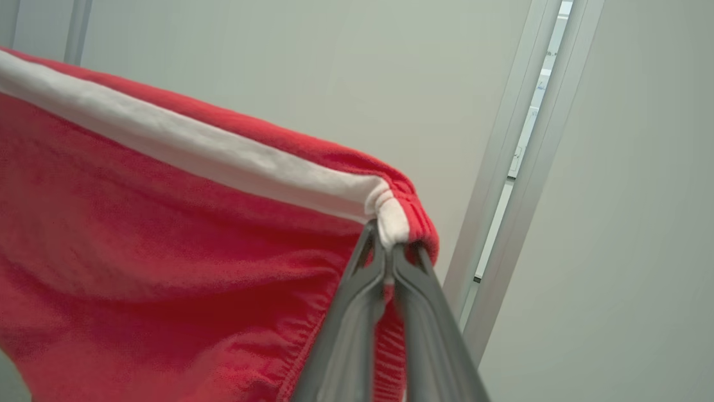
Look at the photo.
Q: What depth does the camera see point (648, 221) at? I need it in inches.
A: Around 13.0 in
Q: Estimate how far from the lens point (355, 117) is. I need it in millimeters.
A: Around 460 mm
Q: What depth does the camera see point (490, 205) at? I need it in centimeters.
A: Around 39.1 cm
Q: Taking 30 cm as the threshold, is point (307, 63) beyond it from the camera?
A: Yes
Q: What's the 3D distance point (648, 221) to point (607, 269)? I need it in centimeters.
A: Around 7.0 cm
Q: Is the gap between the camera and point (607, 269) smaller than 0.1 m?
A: No
